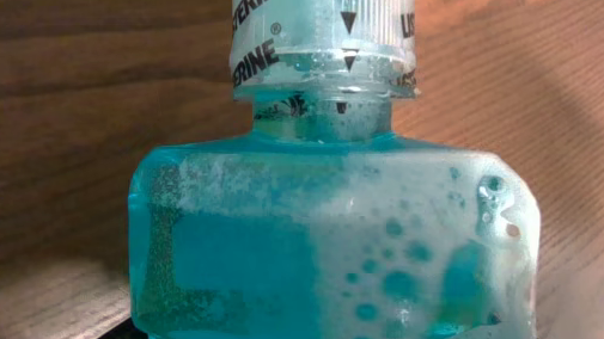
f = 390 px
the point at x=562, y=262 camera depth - 23 cm
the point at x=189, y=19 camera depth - 12 cm
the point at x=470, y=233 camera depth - 6 cm
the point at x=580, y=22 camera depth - 22 cm
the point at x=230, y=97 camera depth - 13 cm
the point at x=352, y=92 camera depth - 7 cm
